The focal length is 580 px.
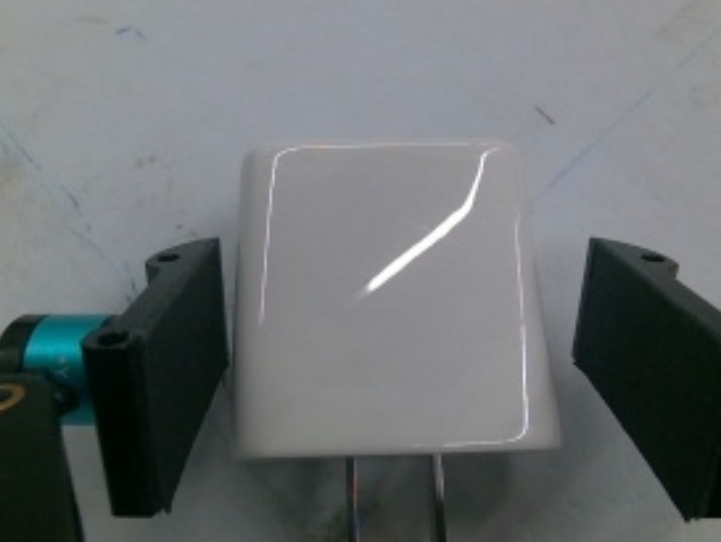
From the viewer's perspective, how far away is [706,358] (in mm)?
68

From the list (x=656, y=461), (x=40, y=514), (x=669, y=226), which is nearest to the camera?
(x=40, y=514)

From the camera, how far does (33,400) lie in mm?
60

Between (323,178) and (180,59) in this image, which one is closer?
(323,178)

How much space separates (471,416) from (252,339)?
3.1 cm

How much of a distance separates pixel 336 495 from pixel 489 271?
0.05m

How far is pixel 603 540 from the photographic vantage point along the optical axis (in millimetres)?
101

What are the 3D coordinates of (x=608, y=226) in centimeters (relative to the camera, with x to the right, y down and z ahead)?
(5.2, -0.9, 12.1)

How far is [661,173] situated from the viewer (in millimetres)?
125

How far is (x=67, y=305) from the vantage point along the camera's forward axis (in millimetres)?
112

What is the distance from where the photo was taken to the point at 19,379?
0.06m

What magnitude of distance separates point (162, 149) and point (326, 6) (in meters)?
0.05

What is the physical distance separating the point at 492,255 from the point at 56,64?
111 mm

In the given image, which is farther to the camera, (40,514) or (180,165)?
(180,165)

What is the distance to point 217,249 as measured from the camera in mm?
91

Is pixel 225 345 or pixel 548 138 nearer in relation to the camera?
pixel 225 345

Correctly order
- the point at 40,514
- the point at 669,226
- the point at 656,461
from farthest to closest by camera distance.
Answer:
the point at 669,226, the point at 656,461, the point at 40,514

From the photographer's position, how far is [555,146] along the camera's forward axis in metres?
0.13

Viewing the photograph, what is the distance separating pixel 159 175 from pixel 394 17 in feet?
0.22

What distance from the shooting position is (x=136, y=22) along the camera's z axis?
134mm

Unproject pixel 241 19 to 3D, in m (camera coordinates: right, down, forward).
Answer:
(-0.028, -0.059, 0.135)

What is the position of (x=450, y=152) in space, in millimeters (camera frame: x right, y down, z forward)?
(13, -17, 84)

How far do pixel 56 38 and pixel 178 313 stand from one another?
3.76 inches
